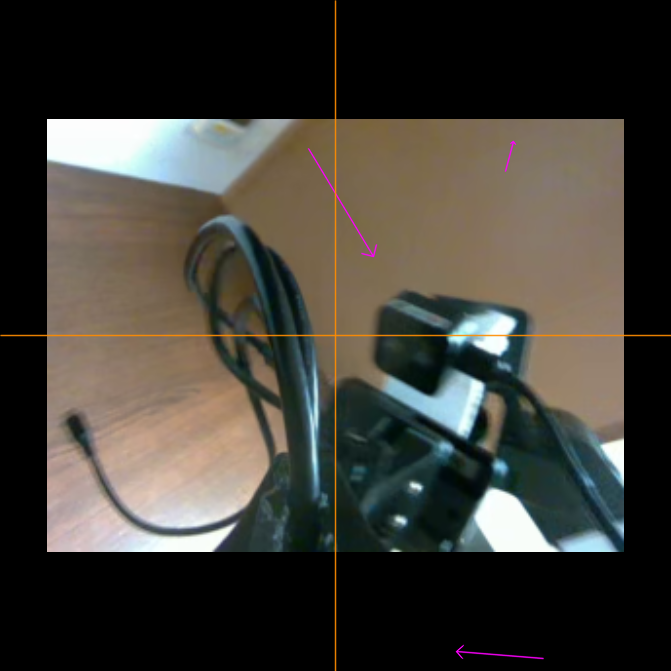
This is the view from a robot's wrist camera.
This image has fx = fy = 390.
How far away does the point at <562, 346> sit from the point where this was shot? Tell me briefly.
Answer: Roughly 0.724 m from the viewpoint.
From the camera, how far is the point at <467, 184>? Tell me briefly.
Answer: 0.740 m from the camera.
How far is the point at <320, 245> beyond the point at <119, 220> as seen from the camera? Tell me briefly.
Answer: Around 0.252 m, I think.
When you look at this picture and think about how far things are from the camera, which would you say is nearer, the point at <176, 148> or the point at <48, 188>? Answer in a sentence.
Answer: The point at <48, 188> is nearer the lens.
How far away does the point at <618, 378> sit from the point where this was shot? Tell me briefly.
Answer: 0.697 m, roughly.
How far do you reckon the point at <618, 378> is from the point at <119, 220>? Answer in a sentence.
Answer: My estimate is 0.893 m.
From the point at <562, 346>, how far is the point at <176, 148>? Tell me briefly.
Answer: Close to 0.798 m.
